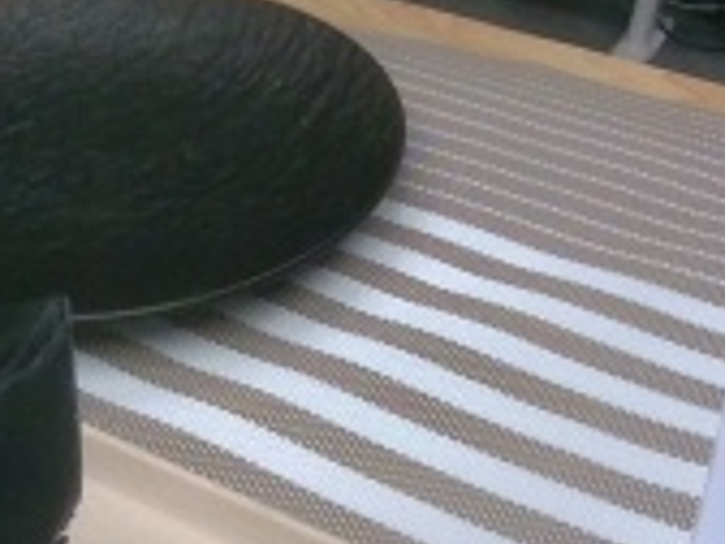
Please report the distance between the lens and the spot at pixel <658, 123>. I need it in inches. 15.6
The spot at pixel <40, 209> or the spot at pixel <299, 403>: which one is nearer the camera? spot at pixel <299, 403>
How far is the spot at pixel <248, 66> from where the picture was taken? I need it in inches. 14.9
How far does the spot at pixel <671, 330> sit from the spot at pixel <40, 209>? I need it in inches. 8.2
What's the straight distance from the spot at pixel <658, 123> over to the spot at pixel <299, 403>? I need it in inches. 8.6
